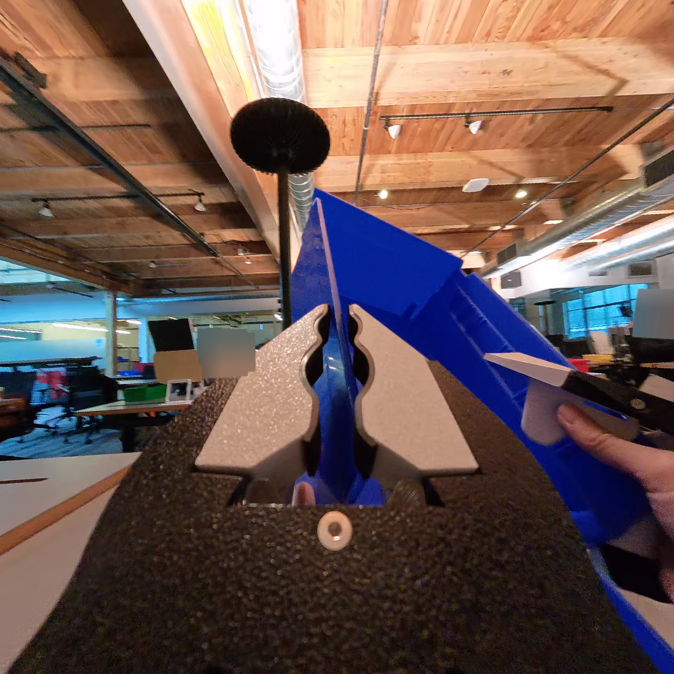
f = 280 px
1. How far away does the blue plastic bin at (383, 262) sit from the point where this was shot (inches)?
13.3 in
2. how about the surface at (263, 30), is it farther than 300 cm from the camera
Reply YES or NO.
NO
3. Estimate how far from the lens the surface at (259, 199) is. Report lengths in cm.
325.4 cm
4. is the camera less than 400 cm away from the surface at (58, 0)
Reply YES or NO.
YES
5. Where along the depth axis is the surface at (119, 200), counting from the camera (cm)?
412.7 cm
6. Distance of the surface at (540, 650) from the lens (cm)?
3.8 cm
